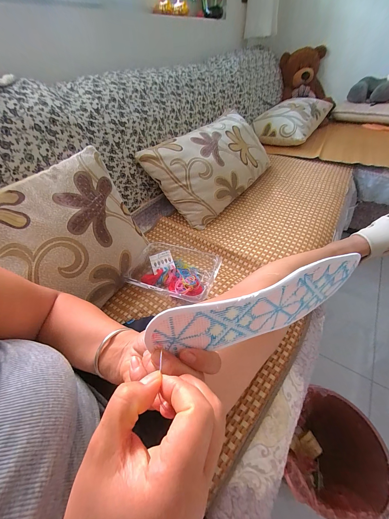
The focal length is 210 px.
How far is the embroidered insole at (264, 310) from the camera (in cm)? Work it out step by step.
Endpoints: (144, 340), (353, 271)
Actual size ≈ 22.0 cm
Apparent size = √((353 - 144)² + (340 - 271)²) = 220 px
Distance = focal length · actual size / apparent size = 210 · 22.0 / 220 = 21.0 cm
